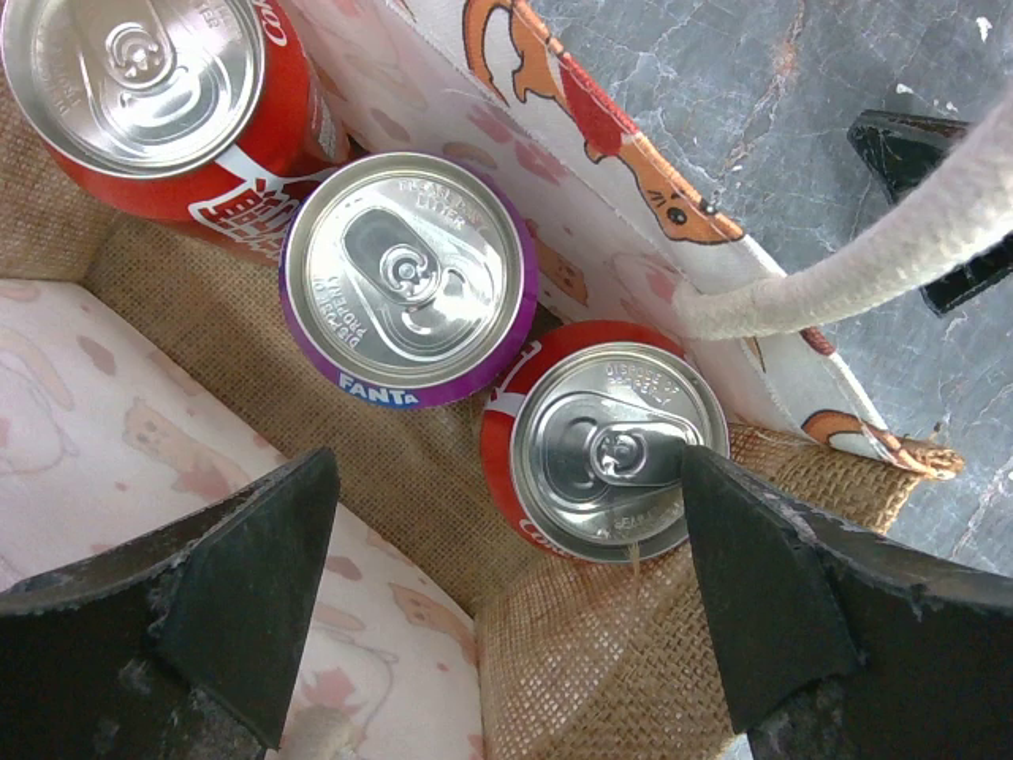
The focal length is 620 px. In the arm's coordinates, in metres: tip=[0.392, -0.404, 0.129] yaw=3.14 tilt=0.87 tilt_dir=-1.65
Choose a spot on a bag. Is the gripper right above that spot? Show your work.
Bag: at (396, 475)
Spot straight below the gripper: (506, 458)
Gap right in the picture ≈ -0.037 m
Gap up in the picture ≈ -0.021 m
Picture right, in the arm's axes = (cos(yaw), sin(yaw)) = (cos(3.14), sin(3.14)) = (-1.000, 0.002)
Picture up, in the arm's axes = (-sin(yaw), cos(yaw)) = (-0.002, -1.000)
Move = gap right × picture right + gap up × picture up = -0.037 × (-1.000, 0.002) + (-0.021) × (-0.002, -1.000) = (0.037, 0.021) m
Target = tip + move = (0.392, -0.404) + (0.037, 0.021) = (0.429, -0.383) m
Length of the move = √(0.037² + 0.021²) = 0.043 m
Lined up (within 0.02 m)? 0.043 ≥ 0.02, so no
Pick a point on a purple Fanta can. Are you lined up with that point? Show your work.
Purple Fanta can: at (407, 277)
Spot straight below the gripper: (506, 458)
Gap right in the picture ≈ -0.023 m
Gap up in the picture ≈ 0.042 m
Picture right, in the arm's axes = (cos(yaw), sin(yaw)) = (cos(3.14), sin(3.14)) = (-1.000, 0.002)
Picture up, in the arm's axes = (-sin(yaw), cos(yaw)) = (-0.002, -1.000)
Move = gap right × picture right + gap up × picture up = -0.023 × (-1.000, 0.002) + 0.042 × (-0.002, -1.000) = (0.023, -0.042) m
Target = tip + move = (0.392, -0.404) + (0.023, -0.042) = (0.415, -0.446) m
Length of the move = √(0.023² + (-0.042)²) = 0.048 m
Lined up (within 0.02 m)? 0.048 ≥ 0.02, so no
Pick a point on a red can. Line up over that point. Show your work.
Red can: at (151, 87)
Spot straight below the gripper: (506, 458)
Gap right in the picture ≈ -0.077 m
Gap up in the picture ≈ 0.083 m
Picture right, in the arm's axes = (cos(yaw), sin(yaw)) = (cos(3.14), sin(3.14)) = (-1.000, 0.002)
Picture up, in the arm's axes = (-sin(yaw), cos(yaw)) = (-0.002, -1.000)
Move = gap right × picture right + gap up × picture up = -0.077 × (-1.000, 0.002) + 0.083 × (-0.002, -1.000) = (0.077, -0.083) m
Target = tip + move = (0.392, -0.404) + (0.077, -0.083) = (0.469, -0.487) m
Length of the move = √(0.077² + (-0.083)²) = 0.113 m
Lined up before the move (within 0.02 m)? 0.113 ≥ 0.02, so no
